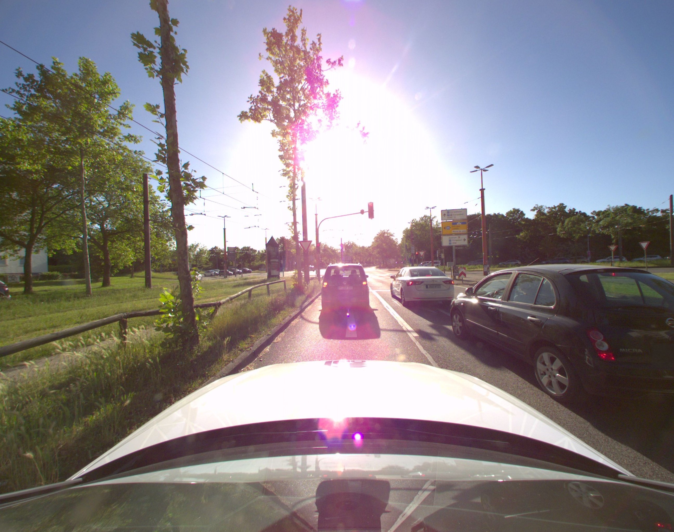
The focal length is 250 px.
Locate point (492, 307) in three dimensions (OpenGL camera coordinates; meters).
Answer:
(2.39, -0.67, -4.00)

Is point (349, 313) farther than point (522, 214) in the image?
No

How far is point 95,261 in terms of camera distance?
36.0 meters

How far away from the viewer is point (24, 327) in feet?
21.3

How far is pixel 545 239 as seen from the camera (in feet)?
190

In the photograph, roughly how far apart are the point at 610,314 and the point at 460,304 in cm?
255

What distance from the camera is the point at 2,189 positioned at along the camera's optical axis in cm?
1673

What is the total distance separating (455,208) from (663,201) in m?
31.4

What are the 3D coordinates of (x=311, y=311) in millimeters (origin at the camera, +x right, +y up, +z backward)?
(-1043, -1575, -8618)

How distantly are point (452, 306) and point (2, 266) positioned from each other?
57974 millimetres

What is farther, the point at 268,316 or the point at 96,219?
the point at 96,219

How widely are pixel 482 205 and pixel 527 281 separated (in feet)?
99.2

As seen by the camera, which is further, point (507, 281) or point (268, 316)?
point (268, 316)

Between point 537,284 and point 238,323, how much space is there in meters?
5.58

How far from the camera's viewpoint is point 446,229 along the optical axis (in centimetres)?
2273

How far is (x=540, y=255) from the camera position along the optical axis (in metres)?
60.2

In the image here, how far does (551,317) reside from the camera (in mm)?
2887

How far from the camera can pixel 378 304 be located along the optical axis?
9.88 metres

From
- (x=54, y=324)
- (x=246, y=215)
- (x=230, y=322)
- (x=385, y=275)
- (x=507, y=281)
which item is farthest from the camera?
(x=385, y=275)

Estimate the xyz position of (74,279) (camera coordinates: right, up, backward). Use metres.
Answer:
(-42.46, -2.33, -40.03)

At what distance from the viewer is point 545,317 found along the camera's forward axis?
116 inches

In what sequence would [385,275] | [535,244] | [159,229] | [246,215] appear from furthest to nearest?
[535,244] → [385,275] → [159,229] → [246,215]

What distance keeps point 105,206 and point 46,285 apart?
11.3m
